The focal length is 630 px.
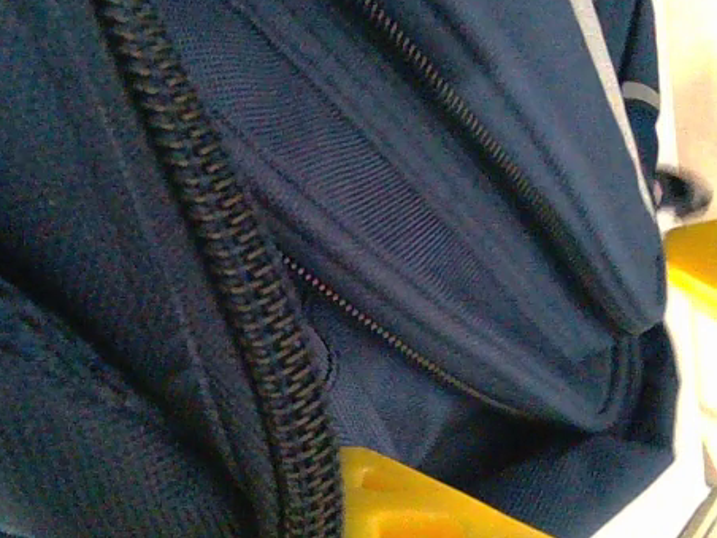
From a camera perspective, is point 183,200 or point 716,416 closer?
point 183,200

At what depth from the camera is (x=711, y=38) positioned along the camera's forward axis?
0.562 metres

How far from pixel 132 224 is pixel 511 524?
52 mm

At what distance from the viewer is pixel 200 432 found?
0.060 metres

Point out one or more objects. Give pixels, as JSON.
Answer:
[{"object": "backpack", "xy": [427, 224]}]

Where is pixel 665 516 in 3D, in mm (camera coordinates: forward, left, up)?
(528, -246, -199)

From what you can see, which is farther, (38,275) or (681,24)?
(681,24)

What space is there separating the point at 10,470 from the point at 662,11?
637 millimetres

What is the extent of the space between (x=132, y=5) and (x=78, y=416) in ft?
0.121

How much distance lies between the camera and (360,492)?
3.10 inches

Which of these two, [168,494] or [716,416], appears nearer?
[168,494]

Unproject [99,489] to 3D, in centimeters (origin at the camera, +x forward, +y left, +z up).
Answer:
(5.6, 2.4, -2.0)

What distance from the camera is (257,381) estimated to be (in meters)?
0.058

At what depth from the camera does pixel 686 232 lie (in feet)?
0.868

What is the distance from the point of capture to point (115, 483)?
56mm

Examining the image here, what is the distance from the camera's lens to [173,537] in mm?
59

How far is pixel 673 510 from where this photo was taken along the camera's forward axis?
0.544m

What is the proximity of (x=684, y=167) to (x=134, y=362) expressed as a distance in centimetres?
63.8
